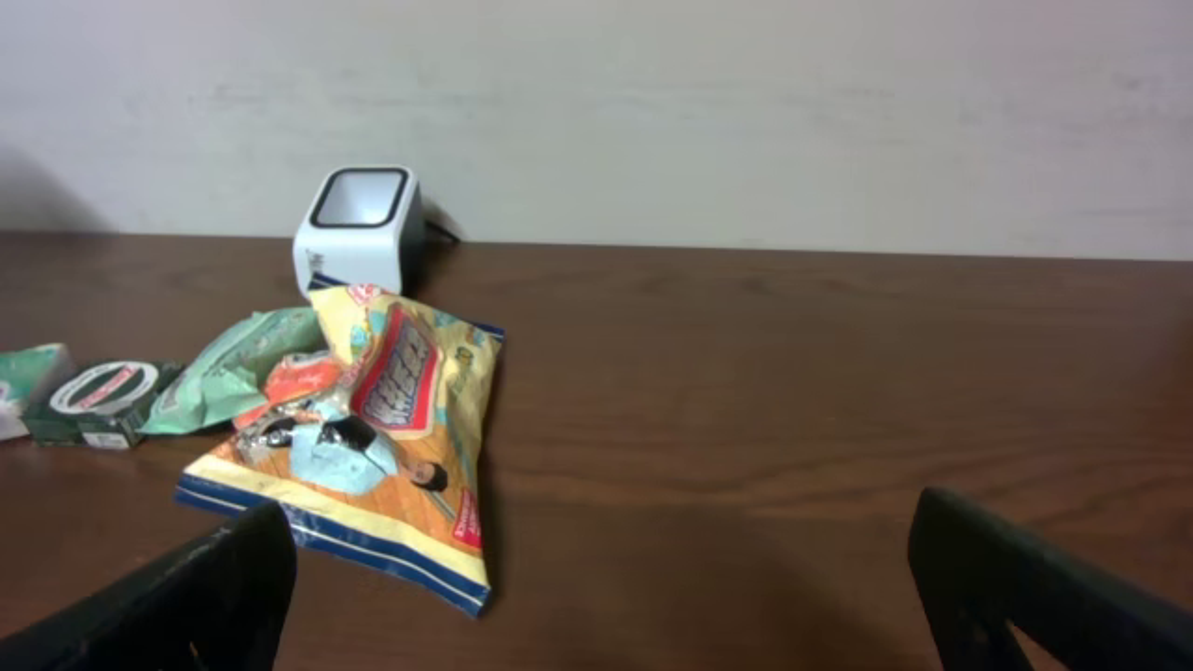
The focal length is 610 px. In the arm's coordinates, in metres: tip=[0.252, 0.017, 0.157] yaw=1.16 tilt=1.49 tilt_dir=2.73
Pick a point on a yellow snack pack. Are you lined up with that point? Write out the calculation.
Yellow snack pack: at (362, 453)
Spot straight below the gripper: below the image
Offset right in the image ~ -0.098 m
Offset up in the image ~ 0.129 m
Image right, in the arm's axes = (cos(yaw), sin(yaw)) = (cos(1.16), sin(1.16)) = (0.399, 0.917)
Image up, in the arm's axes = (-sin(yaw), cos(yaw)) = (-0.917, 0.399)
Move = offset right * image right + offset up * image up = -0.098 * (0.399, 0.917) + 0.129 * (-0.917, 0.399) = (-0.157, -0.038) m
Goal = tip + move = (0.252, 0.017) + (-0.157, -0.038) = (0.095, -0.021) m
Distance to move = sqrt((-0.157)**2 + (-0.038)**2) = 0.162 m
Lined up (within 0.02 m)? 0.162 >= 0.02, so no
